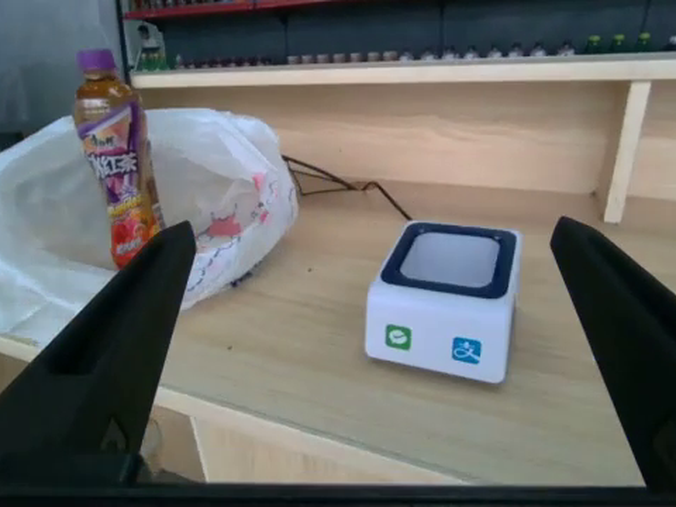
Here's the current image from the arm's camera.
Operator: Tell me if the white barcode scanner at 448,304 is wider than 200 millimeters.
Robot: No.
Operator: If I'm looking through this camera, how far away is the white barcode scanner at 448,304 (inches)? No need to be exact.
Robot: 11
